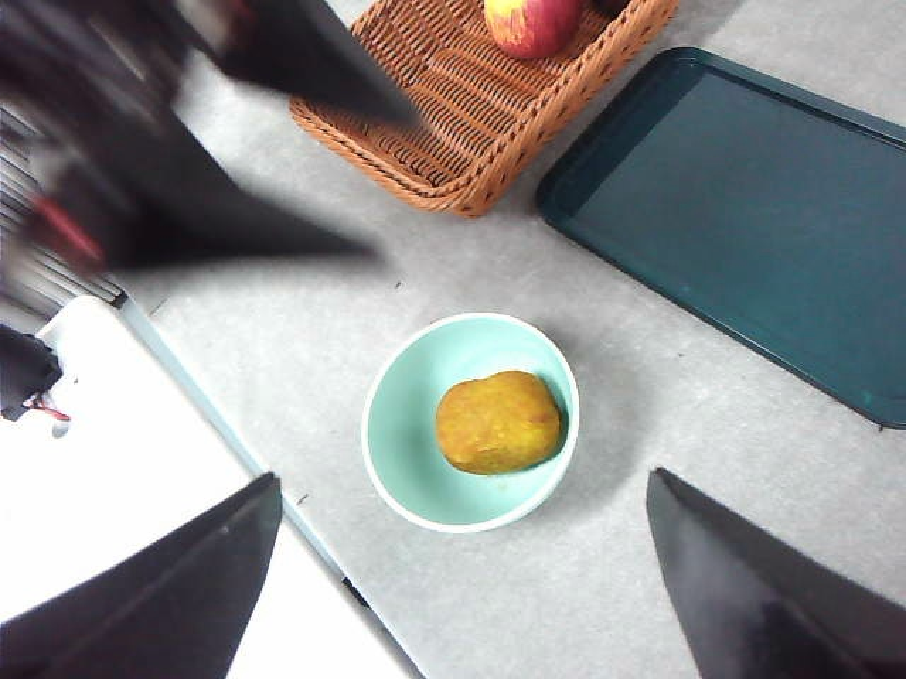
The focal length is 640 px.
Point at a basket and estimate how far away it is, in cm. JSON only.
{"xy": [491, 106], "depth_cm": 48.3}
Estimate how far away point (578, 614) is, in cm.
33.3
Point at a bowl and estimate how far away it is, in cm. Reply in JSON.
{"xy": [460, 347], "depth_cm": 38.3}
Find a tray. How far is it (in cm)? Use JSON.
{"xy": [746, 194], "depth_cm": 39.5}
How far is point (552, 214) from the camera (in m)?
0.433
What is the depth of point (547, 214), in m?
0.435
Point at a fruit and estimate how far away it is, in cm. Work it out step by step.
Position in the image: (499, 420)
Edges: (437, 439), (556, 408)
Apparent size = √((556 - 437)² + (439 - 408)²) = 123 px
Actual size ≈ 6.8 cm
Depth = focal length · actual size / apparent size = 640 · 6.8 / 123 = 35.4 cm
